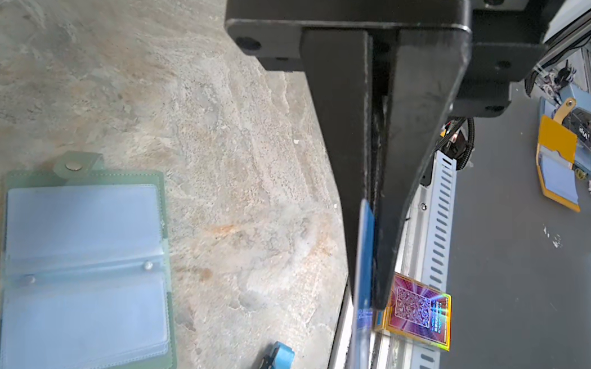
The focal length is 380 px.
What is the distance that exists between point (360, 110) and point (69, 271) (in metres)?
0.284

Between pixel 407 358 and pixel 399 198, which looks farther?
pixel 407 358

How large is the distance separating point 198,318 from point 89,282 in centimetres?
8.4

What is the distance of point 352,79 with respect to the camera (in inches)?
4.13

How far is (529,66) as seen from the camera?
0.393 ft

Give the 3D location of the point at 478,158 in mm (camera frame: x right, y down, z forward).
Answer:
(295, -37, 565)

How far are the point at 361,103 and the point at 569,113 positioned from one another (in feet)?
2.702

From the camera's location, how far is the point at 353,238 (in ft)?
0.374

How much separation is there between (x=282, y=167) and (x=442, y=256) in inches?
9.09

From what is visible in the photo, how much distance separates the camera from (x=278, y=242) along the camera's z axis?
393mm

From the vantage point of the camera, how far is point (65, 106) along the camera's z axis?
14.38 inches

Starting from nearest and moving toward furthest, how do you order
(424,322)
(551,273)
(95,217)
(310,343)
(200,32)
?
1. (95,217)
2. (310,343)
3. (424,322)
4. (200,32)
5. (551,273)

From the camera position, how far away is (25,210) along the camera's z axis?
318mm

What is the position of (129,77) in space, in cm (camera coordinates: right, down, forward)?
(-15.2, -9.5, 39.7)

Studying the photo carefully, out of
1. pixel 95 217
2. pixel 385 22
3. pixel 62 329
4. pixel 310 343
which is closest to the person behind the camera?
pixel 385 22

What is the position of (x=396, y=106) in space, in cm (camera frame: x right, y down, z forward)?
(2.8, -2.0, 10.1)

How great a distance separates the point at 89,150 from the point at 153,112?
0.063 m

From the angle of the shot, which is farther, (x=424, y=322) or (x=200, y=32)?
(x=200, y=32)

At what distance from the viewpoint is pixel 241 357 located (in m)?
0.341

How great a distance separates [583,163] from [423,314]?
22.61 inches

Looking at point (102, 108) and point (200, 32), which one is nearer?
point (102, 108)

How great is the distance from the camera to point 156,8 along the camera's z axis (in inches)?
17.22

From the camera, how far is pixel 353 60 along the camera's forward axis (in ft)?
0.341
